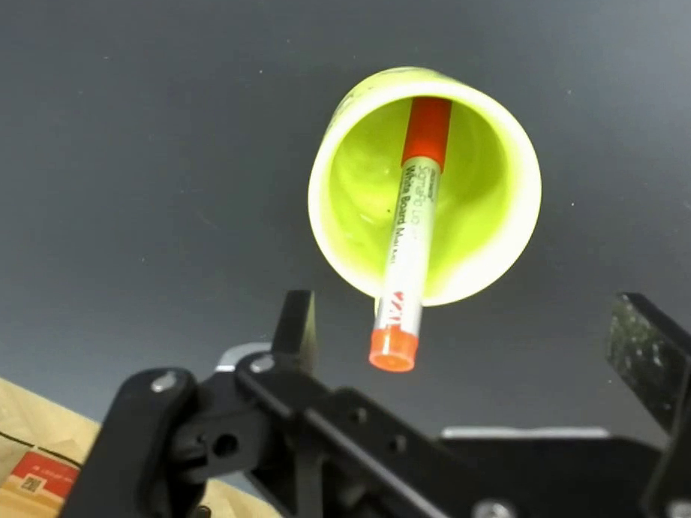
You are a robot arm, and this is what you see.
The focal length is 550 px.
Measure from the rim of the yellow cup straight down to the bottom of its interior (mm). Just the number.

87

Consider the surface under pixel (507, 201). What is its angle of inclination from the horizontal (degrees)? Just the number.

87

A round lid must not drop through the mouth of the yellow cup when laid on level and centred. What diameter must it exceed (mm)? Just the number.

77

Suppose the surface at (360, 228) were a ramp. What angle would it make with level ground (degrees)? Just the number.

89

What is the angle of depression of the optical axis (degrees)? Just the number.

66

